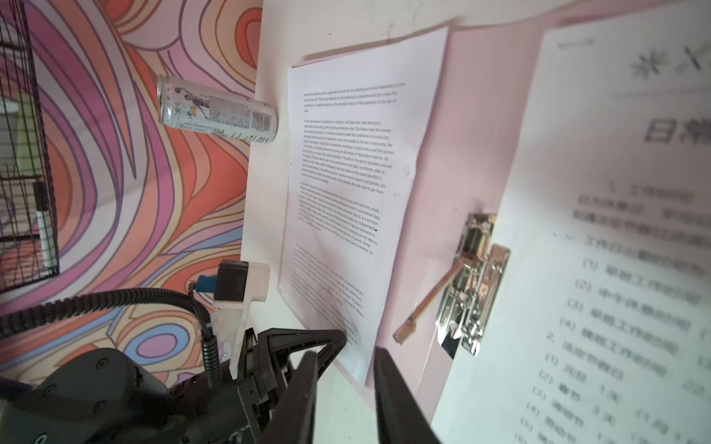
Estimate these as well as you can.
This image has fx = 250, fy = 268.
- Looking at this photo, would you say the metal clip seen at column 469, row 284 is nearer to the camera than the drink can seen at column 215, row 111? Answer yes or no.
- Yes
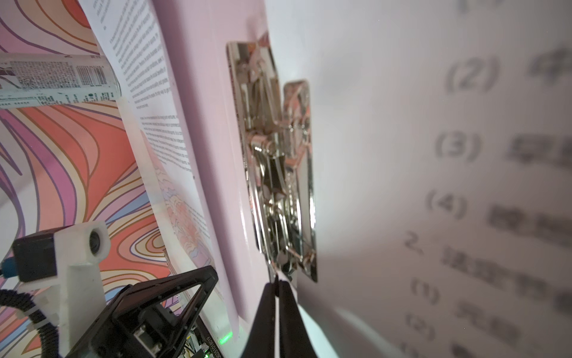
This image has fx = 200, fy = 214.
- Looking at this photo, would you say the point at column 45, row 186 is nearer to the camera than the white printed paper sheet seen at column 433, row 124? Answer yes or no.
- No
